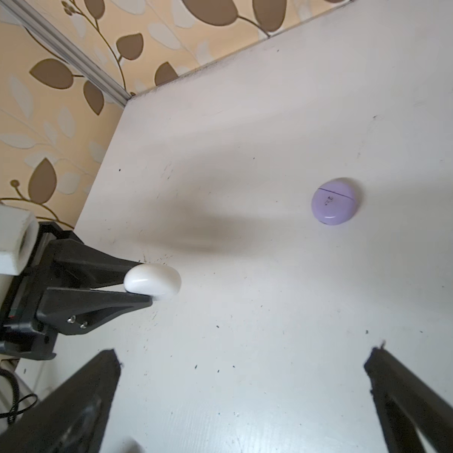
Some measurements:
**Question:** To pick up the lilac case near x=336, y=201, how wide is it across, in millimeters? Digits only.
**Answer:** 51

